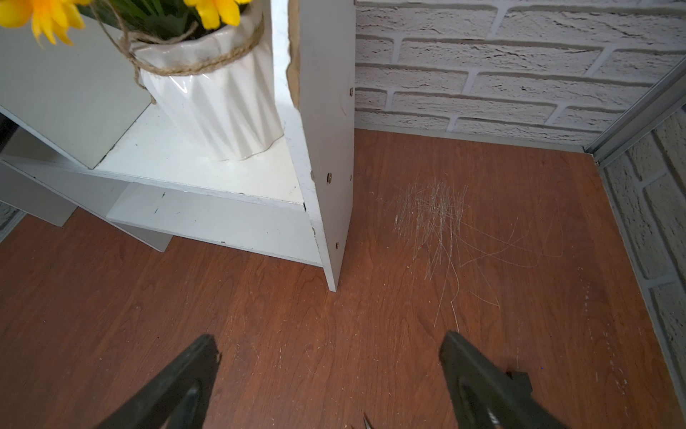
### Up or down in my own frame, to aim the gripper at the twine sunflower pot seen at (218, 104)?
In the end effector's frame, pointing straight at the twine sunflower pot seen at (218, 104) requires the gripper to move up.

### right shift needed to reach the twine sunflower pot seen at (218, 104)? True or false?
False.

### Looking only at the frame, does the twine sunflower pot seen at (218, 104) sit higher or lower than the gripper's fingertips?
In the frame, the twine sunflower pot seen at (218, 104) appears higher than the gripper's fingertips.

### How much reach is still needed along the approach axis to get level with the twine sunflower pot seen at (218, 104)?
The twine sunflower pot seen at (218, 104) is 101 mm ahead.

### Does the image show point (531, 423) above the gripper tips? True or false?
False.

